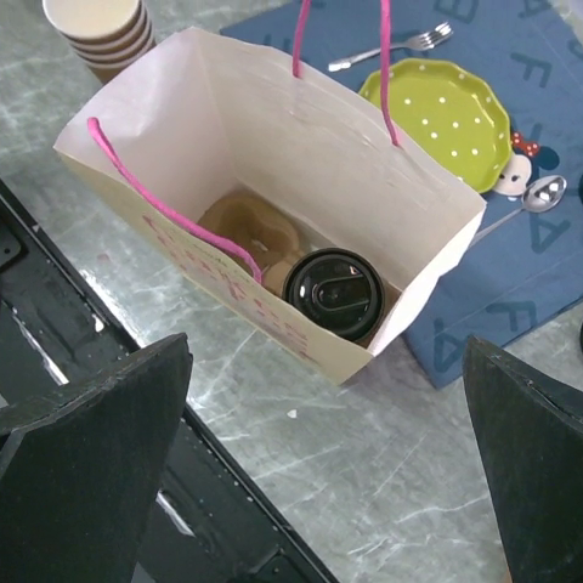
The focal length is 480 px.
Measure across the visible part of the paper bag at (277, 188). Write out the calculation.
True span ~ 22.1 cm
Endpoints: (132, 65), (420, 310)
Span in the image = sqrt((420 - 132)**2 + (310 - 65)**2) = 378 px
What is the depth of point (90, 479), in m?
0.09
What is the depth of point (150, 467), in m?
0.12
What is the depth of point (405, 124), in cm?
57.6
